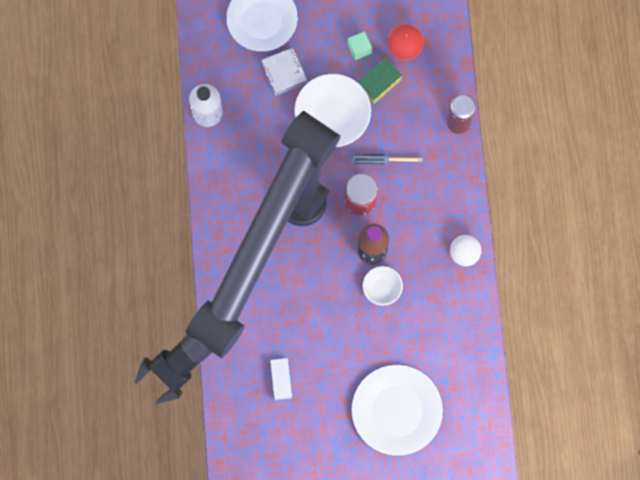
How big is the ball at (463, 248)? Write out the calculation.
Real size ≈ 6.2 cm
Edges: (454, 240), (475, 260)
Size in pixels = √((475 − 454)² + (260 − 240)²) = 29 px
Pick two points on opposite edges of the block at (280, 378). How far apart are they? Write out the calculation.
Real size ≈ 8.3 cm
Edges: (278, 359), (283, 398)
Size in pixels = √((283 − 278)² + (398 − 359)²) = 39 px
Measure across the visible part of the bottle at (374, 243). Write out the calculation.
Real size ≈ 6.3 cm
Edges: (358, 242), (387, 245)
Size in pixels = √((387 − 358)² + (245 − 242)²) = 29 px
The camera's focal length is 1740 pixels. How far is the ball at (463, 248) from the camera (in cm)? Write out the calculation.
Depth = focal length × real size / size in pixels = 1740 × 6.2 / 29 = 372.0 cm
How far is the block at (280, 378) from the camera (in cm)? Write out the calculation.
Depth = focal length × real size / size in pixels = 1740 × 8.3 / 39 = 370.3 cm
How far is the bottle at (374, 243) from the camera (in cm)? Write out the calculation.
Depth = focal length × real size / size in pixels = 1740 × 6.3 / 29 = 378.0 cm
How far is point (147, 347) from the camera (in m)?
4.468
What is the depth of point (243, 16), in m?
3.916
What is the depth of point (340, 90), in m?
3.867
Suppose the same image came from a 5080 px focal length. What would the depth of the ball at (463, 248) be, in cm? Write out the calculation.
Depth = focal length × real size / size in pixels = 5080 × 6.2 / 29 = 1086.1 cm
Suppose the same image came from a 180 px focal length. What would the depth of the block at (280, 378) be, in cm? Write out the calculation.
Depth = focal length × real size / size in pixels = 180 × 8.3 / 39 = 38.3 cm
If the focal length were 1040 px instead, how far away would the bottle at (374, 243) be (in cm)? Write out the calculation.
Depth = focal length × real size / size in pixels = 1040 × 6.3 / 29 = 225.9 cm
